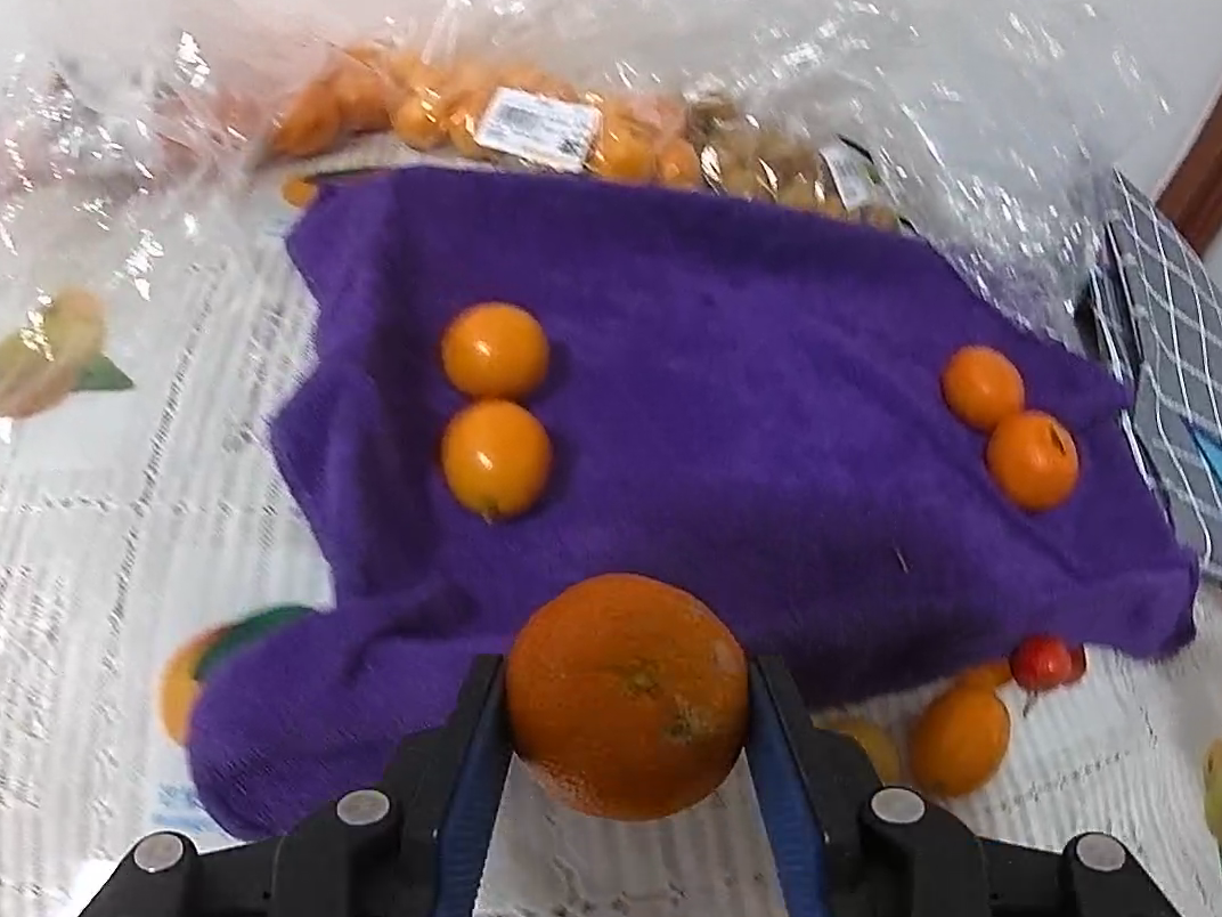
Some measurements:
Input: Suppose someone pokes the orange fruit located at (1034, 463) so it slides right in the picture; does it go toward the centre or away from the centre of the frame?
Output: away from the centre
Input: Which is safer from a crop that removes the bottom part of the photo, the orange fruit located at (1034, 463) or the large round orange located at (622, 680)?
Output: the orange fruit
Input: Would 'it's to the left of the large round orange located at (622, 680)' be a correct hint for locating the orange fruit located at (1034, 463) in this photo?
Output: no
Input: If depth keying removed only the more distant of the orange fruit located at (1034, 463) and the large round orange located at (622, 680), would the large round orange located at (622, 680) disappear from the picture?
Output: no
